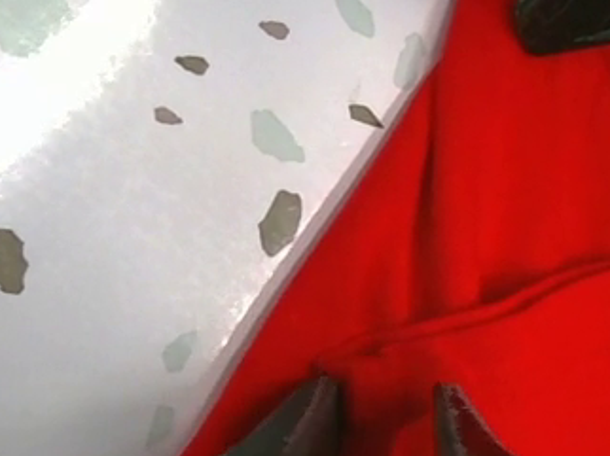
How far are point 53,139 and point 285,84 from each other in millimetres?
47

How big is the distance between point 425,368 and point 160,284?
0.186 feet

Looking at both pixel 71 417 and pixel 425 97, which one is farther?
pixel 425 97

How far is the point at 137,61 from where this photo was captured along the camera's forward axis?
0.14 meters

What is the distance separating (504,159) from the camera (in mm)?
172

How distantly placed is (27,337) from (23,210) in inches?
0.86

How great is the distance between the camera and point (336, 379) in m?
0.15

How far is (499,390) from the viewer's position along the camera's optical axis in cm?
16.5

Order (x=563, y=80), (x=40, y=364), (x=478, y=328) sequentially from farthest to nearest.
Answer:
(x=563, y=80), (x=478, y=328), (x=40, y=364)

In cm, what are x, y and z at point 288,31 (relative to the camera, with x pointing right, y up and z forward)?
(-0.3, 4.1, 15.9)

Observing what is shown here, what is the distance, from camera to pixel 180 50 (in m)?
0.15

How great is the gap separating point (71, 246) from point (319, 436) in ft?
0.18

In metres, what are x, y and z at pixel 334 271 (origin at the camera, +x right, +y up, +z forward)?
(0.006, -0.009, 0.156)

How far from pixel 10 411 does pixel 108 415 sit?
16 millimetres

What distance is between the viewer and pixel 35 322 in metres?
0.14

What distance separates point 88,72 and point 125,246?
32mm

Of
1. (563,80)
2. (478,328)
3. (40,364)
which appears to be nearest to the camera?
(40,364)

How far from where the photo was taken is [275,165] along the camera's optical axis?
15.6 centimetres

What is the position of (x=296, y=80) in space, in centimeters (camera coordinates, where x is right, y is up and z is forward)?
(-0.1, 3.1, 15.9)

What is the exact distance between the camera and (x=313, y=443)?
4.44 inches

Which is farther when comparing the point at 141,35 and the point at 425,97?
the point at 425,97

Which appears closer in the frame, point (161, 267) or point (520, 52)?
point (161, 267)

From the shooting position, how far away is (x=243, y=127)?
154mm
